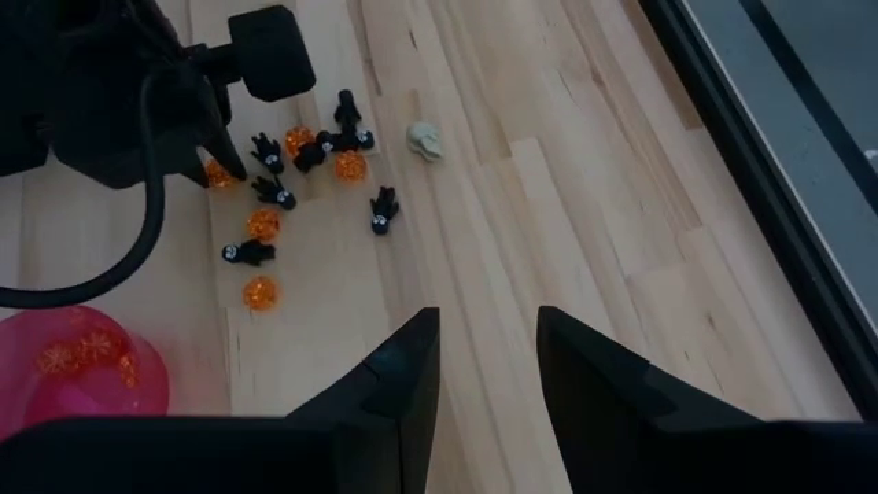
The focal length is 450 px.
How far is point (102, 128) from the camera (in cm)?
20.3
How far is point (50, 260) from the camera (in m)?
0.323
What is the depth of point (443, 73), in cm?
37.6
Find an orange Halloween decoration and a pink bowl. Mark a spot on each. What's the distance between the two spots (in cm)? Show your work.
Orange Halloween decoration: at (261, 290), depth ~ 31.2 cm
Pink bowl: at (84, 369), depth ~ 29.4 cm
Gap across the image ~ 12.2 cm
Depth gap = 31.2 - 29.4 = 1.8 cm
Distance = sqrt(gap across the image**2 + depth gap**2) = sqrt(12.2**2 + 1.8**2) = 12.3 cm
